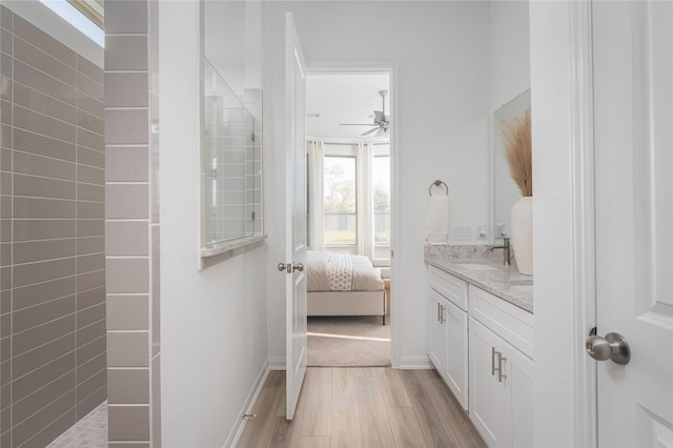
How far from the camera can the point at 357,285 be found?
3.83 metres

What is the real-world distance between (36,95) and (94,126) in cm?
34

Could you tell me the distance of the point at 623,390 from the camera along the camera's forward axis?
29.4 inches

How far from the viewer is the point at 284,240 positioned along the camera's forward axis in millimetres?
2682

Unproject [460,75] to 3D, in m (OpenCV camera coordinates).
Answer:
(1.01, -1.21, 2.75)

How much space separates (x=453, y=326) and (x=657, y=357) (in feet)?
5.03

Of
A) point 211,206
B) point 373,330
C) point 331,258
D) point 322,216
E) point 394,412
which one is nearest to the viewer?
point 211,206

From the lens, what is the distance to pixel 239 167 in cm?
202

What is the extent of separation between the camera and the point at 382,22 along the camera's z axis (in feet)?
8.93

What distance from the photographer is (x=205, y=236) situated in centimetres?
137

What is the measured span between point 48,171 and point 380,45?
94.3 inches

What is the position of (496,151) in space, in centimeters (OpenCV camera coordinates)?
(126, -56, 265)

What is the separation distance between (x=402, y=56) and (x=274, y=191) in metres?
1.51

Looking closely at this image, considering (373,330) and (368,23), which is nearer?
(368,23)

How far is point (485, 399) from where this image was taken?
5.50 feet

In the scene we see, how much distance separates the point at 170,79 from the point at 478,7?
2.67 meters

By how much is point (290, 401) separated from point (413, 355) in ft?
3.80

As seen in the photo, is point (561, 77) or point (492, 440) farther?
point (492, 440)

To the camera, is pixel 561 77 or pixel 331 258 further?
pixel 331 258

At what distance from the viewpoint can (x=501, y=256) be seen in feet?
8.59

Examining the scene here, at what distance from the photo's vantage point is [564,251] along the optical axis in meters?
0.89

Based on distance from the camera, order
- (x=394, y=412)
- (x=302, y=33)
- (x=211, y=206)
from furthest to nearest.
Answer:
1. (x=302, y=33)
2. (x=394, y=412)
3. (x=211, y=206)

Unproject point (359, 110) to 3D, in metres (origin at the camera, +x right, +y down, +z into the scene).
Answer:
(0.36, -1.78, 5.31)
